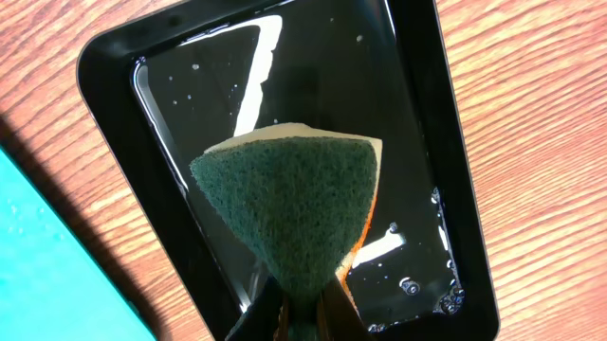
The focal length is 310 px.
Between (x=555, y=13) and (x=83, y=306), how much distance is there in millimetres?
395

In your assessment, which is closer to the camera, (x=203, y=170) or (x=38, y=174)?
(x=203, y=170)

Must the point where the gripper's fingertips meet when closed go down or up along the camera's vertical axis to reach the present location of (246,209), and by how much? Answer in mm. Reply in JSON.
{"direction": "up", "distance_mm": 25}

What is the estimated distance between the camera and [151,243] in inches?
9.15

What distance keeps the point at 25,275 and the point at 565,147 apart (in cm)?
41.1

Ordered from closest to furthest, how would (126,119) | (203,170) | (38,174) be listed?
(203,170) < (126,119) < (38,174)

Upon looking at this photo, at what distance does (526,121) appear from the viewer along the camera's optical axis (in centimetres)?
20.8

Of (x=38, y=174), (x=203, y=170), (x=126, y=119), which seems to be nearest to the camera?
(x=203, y=170)

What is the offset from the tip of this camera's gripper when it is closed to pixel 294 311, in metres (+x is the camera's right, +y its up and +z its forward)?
(-0.001, 0.001, -0.022)

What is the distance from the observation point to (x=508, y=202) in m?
0.225

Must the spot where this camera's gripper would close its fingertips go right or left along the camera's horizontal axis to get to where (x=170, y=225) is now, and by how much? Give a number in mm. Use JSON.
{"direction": "left", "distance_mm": 83}

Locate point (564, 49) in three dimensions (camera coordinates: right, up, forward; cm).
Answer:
(17.0, 7.7, 19.6)

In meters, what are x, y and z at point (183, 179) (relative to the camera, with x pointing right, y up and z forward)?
(-0.082, -0.007, 0.215)

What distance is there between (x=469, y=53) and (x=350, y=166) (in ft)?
0.566

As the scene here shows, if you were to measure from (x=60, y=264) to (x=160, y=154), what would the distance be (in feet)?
0.410

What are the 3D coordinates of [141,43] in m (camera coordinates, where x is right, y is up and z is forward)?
(-0.095, 0.075, 0.182)

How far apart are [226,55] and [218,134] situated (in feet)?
0.166

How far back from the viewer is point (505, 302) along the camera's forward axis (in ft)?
0.819

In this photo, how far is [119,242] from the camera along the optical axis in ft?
0.760

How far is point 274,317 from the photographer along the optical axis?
6.6 centimetres

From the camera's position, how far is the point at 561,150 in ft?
0.702

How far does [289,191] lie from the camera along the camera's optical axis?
73mm

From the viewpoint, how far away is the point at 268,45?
0.192 metres

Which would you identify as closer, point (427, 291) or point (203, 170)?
point (203, 170)

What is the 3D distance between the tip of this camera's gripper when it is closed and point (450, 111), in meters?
0.132

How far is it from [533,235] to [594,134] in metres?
0.082

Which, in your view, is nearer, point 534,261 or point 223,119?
point 223,119
